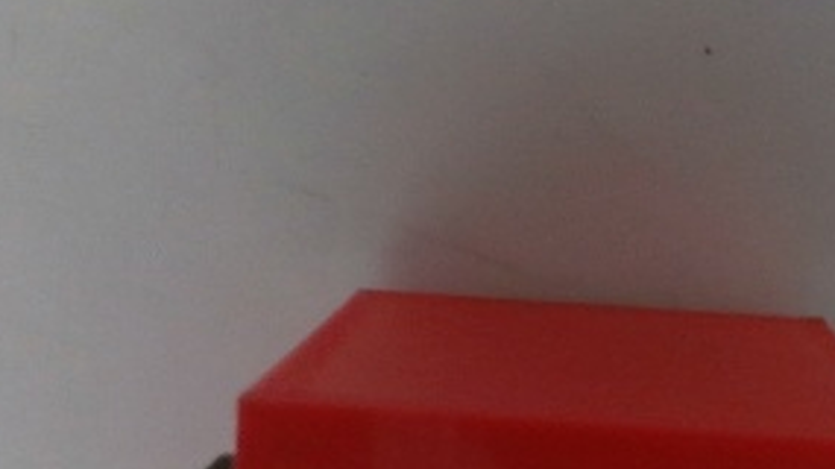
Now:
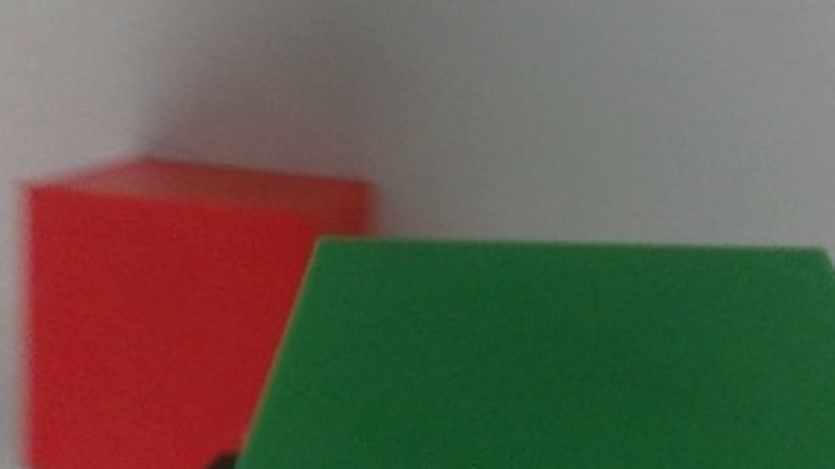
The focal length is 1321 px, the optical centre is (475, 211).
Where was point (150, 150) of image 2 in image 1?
[406, 201]
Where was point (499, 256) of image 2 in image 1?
moved
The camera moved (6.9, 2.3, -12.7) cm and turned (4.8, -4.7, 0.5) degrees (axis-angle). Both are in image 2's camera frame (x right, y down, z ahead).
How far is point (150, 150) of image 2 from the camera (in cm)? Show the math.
In image 1: (406, 201)
Lens distortion: small
Without the rotation = (406, 201) rotated by (-4.8, 4.7, -0.5) degrees = (515, 312)
Parallax in x = 515 − 150 = 365 px
Pixels from centre = 515 − 475 = 40 px
Depth = (focal length × move right − pixels from centre × move ahead) ÷ parallax = (1321 × 6.9 − 40 × (-12.7)) ÷ 365 = (9114.9 − (-508)) ÷ 365 = 9622.9 ÷ 365 = 26.4 cm
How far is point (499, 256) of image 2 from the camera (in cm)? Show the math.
In image 1: it moved, so can't triangulate
Depth by eye ≈ 13.9 cm
